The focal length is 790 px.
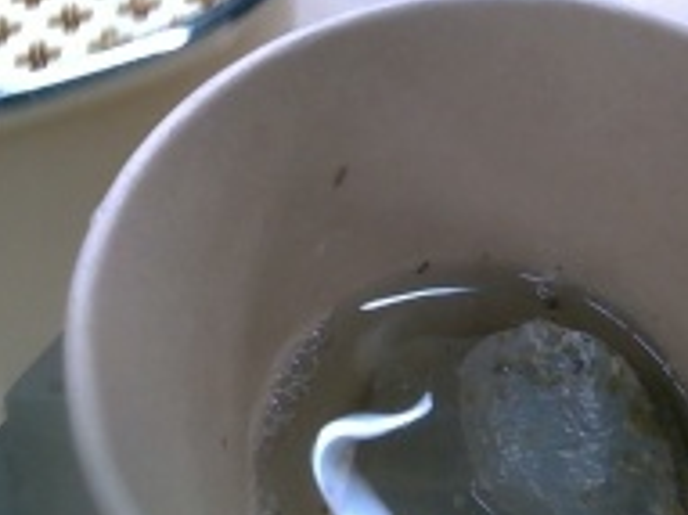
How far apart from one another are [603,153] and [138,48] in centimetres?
7.4

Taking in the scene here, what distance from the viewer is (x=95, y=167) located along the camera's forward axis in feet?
0.326

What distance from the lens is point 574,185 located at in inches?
5.35

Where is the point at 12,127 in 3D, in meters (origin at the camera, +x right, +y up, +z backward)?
(-0.041, 0.016, -0.099)

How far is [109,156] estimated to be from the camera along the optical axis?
0.097m

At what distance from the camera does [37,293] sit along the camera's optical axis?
0.129 m

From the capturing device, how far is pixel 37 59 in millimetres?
140

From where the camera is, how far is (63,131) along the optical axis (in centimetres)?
10.4

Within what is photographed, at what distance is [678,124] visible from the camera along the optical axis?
11.2 cm

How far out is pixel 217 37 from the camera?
10.4cm

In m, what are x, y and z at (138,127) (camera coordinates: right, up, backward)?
(-0.024, 0.015, -0.093)

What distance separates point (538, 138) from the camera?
0.432 ft

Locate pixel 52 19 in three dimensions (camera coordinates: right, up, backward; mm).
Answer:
(-54, 44, -148)
